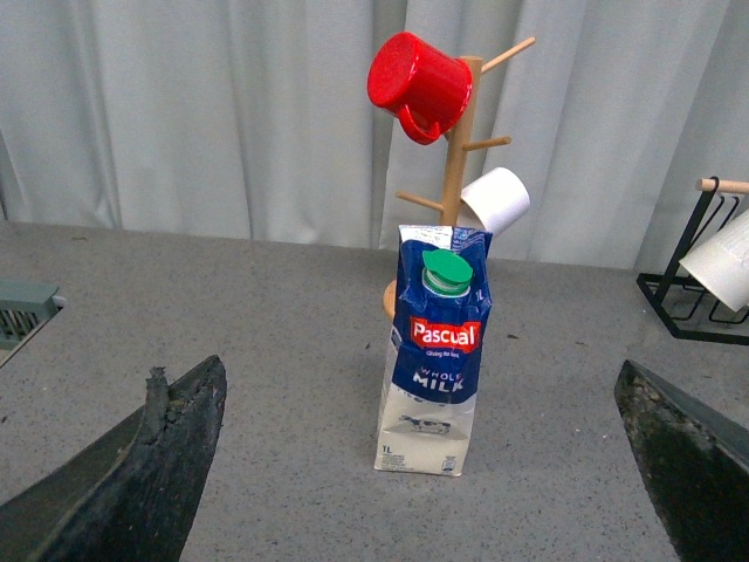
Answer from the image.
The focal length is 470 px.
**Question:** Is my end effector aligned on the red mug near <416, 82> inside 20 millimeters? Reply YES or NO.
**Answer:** NO.

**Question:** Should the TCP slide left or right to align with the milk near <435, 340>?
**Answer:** Right, I think.

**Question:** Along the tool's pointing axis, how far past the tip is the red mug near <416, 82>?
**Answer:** About 349 millimeters along the axis.

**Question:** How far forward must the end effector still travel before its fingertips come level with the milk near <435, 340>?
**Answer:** Approximately 162 millimeters.

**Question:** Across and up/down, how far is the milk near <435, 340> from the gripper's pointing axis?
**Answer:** It's 29 millimeters right and 110 millimeters down.

